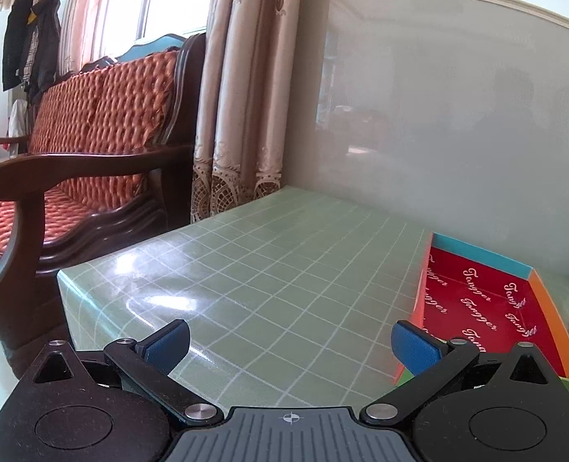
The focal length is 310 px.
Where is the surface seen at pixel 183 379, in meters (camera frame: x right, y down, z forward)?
(-0.072, 0.103, 0.191)

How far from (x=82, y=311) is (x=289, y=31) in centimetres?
64.6

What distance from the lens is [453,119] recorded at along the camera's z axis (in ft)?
1.700

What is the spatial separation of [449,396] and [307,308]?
9.21 inches

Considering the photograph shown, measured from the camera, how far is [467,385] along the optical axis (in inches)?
2.97

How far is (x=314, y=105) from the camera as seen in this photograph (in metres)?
0.666

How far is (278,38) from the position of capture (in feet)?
1.904

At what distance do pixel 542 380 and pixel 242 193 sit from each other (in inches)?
26.45

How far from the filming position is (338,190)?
27.13 inches

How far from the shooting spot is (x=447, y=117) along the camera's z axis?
0.523 metres

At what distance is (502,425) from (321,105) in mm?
696

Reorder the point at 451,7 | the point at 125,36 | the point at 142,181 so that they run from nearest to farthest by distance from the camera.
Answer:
the point at 451,7 < the point at 142,181 < the point at 125,36

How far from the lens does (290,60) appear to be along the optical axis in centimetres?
61.0

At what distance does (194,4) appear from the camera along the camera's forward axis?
0.892m

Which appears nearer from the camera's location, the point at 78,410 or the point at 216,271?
the point at 78,410

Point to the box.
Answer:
[548,306]

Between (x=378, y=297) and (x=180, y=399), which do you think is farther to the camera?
(x=378, y=297)

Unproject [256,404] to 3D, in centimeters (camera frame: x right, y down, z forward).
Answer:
(-1.9, 11.3, 17.7)

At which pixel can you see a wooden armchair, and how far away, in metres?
(73, 162), 0.467 metres
